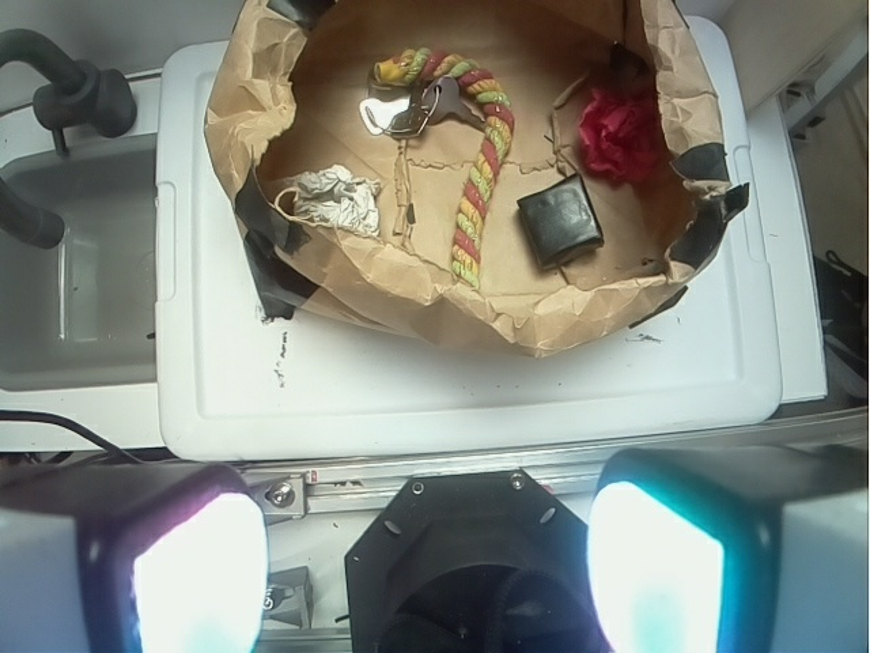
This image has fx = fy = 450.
(1) Depth reading at the black box?
(A) 79.2 cm (B) 26.3 cm (C) 45.7 cm
Solution: B
(2) Depth reading at the flower?
(A) 41.0 cm (B) 66.7 cm (C) 25.1 cm
Solution: C
(3) Depth reading at the white lid?
(A) 118.5 cm (B) 242.9 cm (C) 57.9 cm (D) 28.2 cm
Solution: D
(4) How wide is the black box, for grasping purposes?
(A) 2.6 cm (B) 1.7 cm (C) 6.5 cm (D) 4.1 cm
Solution: D
